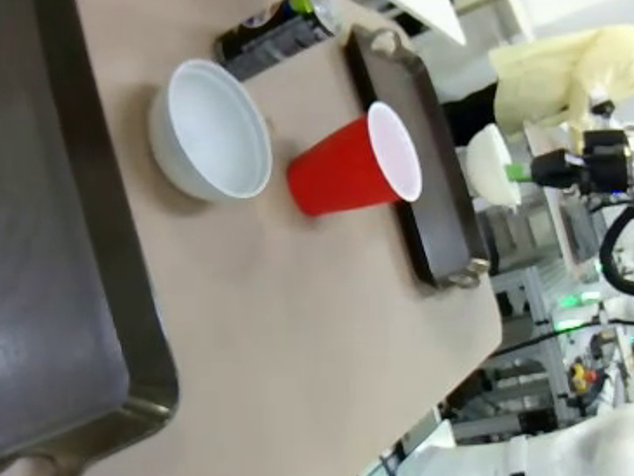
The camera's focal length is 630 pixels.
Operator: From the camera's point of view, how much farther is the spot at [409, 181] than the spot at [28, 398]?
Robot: 264 mm
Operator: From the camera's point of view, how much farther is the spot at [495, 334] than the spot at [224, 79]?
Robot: 523 mm
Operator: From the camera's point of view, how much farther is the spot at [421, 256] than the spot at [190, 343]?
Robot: 359 mm
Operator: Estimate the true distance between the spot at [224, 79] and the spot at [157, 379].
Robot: 245 mm
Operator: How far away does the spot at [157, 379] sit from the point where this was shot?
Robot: 384 mm
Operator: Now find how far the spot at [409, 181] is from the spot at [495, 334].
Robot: 528 mm
